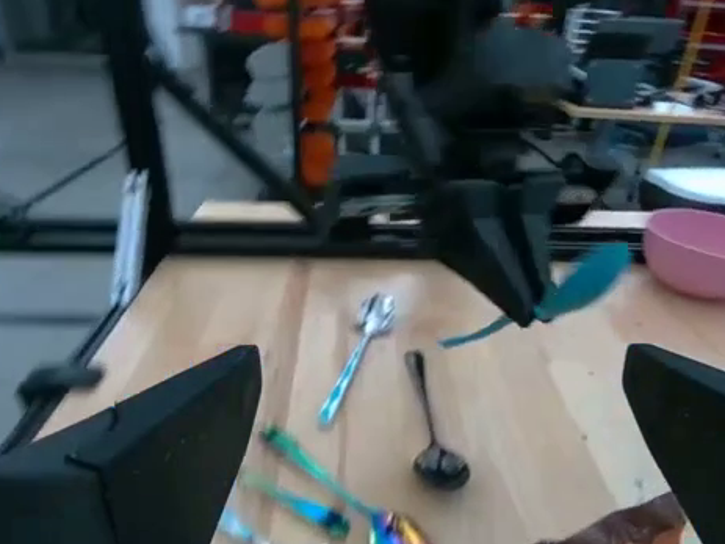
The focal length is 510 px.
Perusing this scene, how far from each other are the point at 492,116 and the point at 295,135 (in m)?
2.444

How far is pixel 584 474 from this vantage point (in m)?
0.361

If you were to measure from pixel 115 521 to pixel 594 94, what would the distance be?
231.6cm

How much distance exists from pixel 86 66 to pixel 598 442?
6362mm

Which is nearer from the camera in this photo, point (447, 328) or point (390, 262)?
point (447, 328)

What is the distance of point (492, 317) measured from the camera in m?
0.541

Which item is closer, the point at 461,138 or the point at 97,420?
the point at 97,420

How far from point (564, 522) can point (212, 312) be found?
1.255ft

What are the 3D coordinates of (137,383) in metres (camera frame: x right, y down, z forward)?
(-0.191, 0.095, 0.442)

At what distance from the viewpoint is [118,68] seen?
0.537 metres

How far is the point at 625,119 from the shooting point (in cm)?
202.1

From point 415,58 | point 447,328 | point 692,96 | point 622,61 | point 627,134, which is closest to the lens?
point 415,58

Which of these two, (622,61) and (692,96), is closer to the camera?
(622,61)

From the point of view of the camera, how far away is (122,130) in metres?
0.569

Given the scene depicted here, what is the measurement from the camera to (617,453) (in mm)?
377

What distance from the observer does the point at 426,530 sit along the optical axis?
1.056ft

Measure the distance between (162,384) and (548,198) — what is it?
237 mm

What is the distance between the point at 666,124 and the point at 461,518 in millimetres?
2164

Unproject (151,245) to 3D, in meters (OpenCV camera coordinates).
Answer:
(-0.252, -0.032, 0.622)

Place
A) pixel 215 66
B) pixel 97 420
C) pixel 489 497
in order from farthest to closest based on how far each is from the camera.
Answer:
pixel 215 66
pixel 489 497
pixel 97 420

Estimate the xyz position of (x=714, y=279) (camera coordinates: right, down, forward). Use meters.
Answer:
(0.396, 0.009, 0.543)

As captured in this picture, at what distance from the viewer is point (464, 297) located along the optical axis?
576 mm

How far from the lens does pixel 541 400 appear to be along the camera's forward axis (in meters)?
0.429
